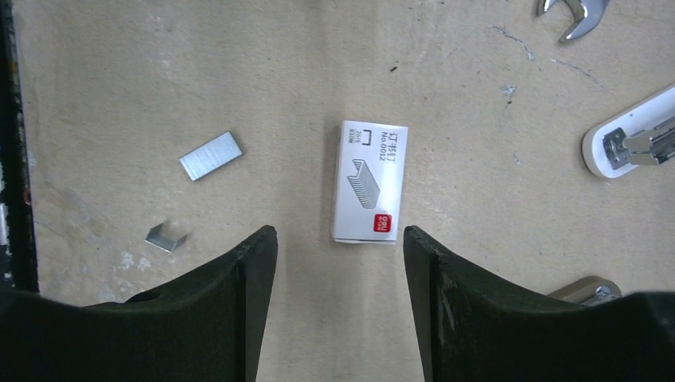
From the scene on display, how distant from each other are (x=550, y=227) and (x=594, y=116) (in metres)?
0.07

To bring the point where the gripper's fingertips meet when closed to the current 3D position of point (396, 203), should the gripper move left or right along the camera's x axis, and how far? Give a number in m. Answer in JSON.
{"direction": "right", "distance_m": 0.026}

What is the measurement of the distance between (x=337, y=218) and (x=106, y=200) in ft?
0.36

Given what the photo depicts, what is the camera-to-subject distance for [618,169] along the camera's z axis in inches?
7.24

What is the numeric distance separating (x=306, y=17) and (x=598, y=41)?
0.16 meters

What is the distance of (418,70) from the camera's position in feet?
0.56

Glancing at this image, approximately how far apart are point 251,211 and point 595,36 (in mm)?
202

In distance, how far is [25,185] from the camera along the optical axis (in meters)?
0.15

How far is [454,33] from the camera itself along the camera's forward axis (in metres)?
0.17

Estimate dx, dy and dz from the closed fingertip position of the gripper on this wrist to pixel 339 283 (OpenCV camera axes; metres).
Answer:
(-0.001, 0.030, 0.030)

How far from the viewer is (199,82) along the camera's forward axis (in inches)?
6.29

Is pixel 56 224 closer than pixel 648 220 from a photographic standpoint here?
Yes

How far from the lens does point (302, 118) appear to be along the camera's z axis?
168 millimetres

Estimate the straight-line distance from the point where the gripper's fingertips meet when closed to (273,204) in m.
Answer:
0.04

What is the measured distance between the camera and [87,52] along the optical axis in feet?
0.50

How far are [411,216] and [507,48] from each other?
100 mm

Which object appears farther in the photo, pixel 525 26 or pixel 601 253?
pixel 601 253

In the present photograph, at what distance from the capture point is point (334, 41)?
0.17m

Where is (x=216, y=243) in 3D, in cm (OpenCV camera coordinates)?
(-6.3, 2.3, 16.9)

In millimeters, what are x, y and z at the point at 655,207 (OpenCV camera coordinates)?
(182, 6, 200)

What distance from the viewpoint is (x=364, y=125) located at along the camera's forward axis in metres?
0.16

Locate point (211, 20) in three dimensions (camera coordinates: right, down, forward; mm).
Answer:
(-61, -81, 157)

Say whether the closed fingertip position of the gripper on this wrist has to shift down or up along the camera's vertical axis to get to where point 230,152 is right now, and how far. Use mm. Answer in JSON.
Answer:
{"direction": "up", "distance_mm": 36}

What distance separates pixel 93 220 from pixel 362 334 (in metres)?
0.14
